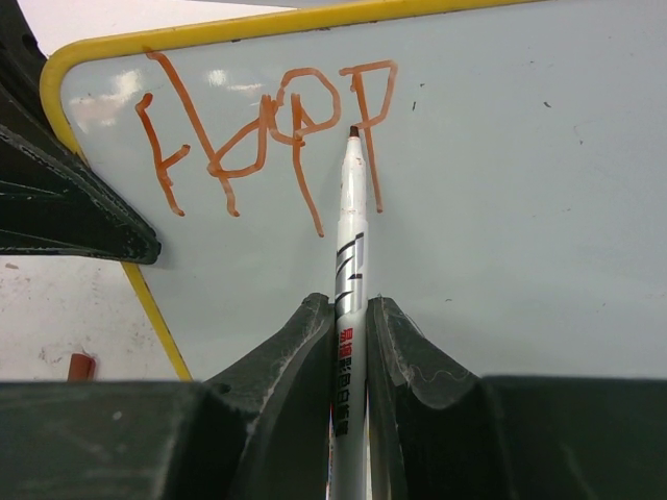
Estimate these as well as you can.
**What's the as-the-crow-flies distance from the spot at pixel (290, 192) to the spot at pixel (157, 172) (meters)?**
Estimated: 0.046 m.

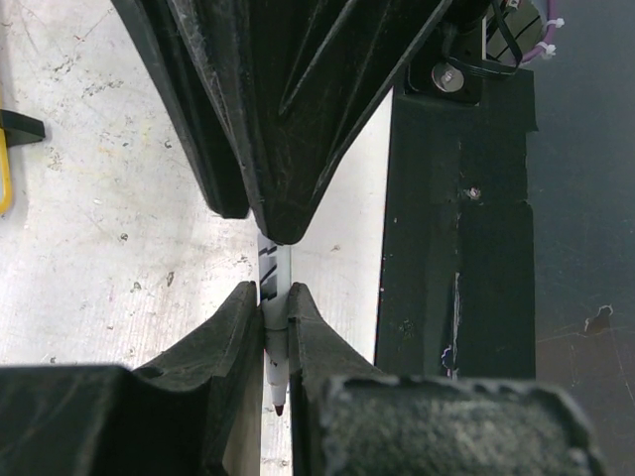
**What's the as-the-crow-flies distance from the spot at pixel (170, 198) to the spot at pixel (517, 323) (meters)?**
Estimated: 0.290 m.

